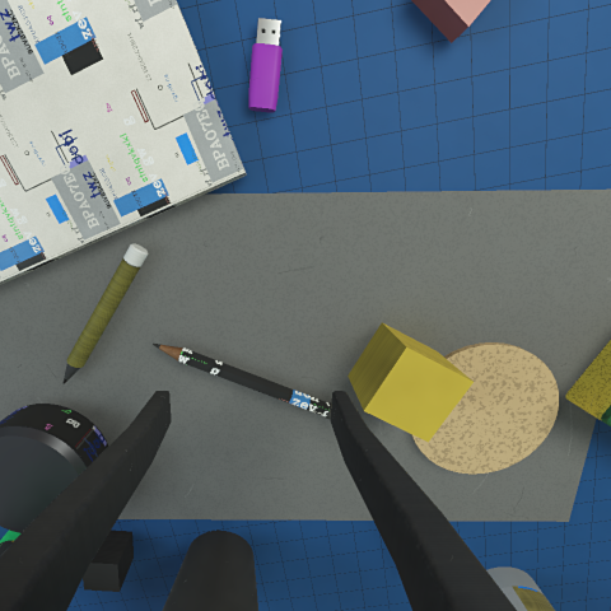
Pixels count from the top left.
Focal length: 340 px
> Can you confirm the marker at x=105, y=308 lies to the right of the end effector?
No.
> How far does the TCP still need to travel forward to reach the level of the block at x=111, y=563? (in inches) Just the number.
1.9
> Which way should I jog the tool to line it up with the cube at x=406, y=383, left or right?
right
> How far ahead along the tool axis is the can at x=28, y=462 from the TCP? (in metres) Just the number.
0.039
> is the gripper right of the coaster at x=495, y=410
No.
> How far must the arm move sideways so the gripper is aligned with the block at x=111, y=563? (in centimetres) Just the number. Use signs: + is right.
-10.6
